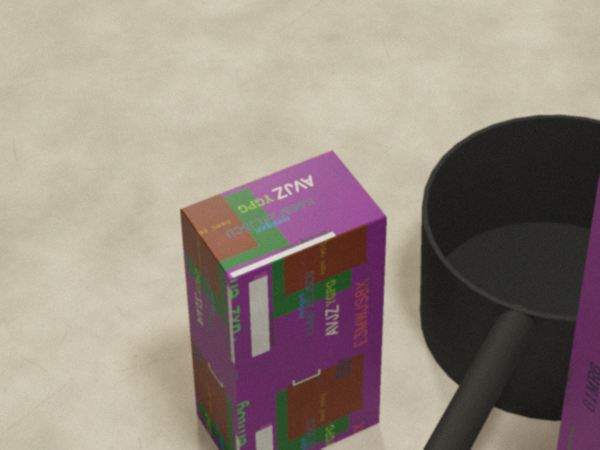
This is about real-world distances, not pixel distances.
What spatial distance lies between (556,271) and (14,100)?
405 millimetres

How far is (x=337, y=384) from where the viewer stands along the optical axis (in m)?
1.017

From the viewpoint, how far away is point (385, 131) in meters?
1.243

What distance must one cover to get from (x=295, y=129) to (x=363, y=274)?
301 millimetres

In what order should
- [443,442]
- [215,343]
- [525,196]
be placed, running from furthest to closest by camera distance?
[525,196], [215,343], [443,442]

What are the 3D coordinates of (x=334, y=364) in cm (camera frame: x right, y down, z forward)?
(2.0, 7.8, 100.3)

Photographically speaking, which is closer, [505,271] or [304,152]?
[505,271]

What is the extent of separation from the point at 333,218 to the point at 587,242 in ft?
0.927

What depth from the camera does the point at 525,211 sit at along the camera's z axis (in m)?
1.167

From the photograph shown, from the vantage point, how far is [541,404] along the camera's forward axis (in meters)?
1.056

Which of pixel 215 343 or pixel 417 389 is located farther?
pixel 417 389

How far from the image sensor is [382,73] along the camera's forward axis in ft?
4.217

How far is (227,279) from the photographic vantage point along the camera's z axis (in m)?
0.911

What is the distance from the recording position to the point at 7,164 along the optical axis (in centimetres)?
122.3

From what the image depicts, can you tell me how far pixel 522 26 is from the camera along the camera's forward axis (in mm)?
1320

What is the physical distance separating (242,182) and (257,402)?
0.834ft

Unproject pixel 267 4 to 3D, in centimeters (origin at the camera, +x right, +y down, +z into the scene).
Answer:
(-2.5, -16.6, 134.1)
